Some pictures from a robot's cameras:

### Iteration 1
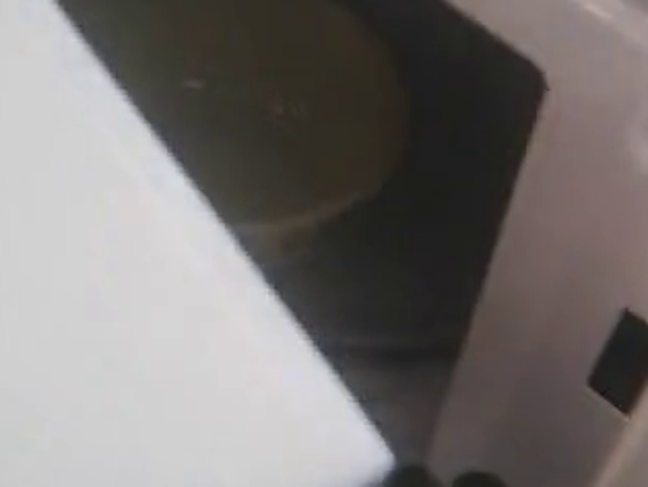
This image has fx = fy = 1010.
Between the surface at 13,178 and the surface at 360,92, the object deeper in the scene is the surface at 360,92.

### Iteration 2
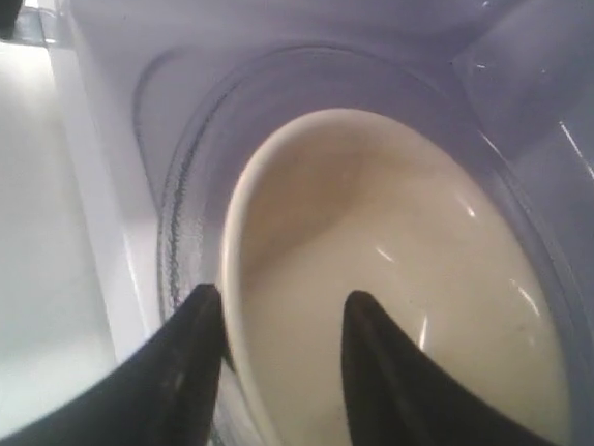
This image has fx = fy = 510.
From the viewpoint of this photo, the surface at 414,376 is 3.3 inches away.
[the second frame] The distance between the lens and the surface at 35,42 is 8.2 inches.
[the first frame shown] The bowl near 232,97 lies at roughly 13.3 inches from the camera.
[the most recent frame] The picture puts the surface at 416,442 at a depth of 2.6 inches.
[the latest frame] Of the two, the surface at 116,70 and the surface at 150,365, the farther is the surface at 116,70.
